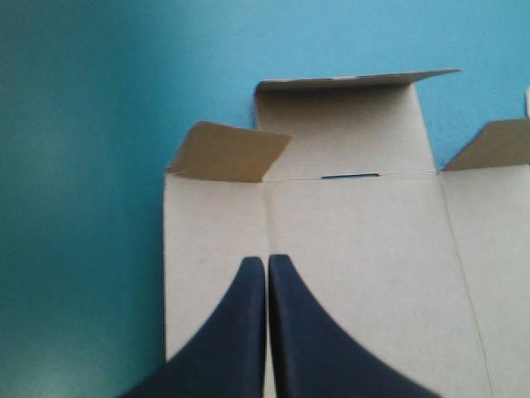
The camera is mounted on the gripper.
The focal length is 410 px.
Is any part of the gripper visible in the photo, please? Yes, dark gripper fingers are visible.
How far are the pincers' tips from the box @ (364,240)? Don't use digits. Twenty-seven centimetres.
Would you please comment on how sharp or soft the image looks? The image looks somewhat soft, with little fine detail.
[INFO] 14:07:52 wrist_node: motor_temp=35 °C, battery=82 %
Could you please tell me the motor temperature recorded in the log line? The recorded motor temperature is 35 °C.
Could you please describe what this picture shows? An unfolded piece of light-coloured cardboard with creases and raised flaps lies on a blue-green surface, with dark pointed gripper fingers reaching in from the bottom edge.
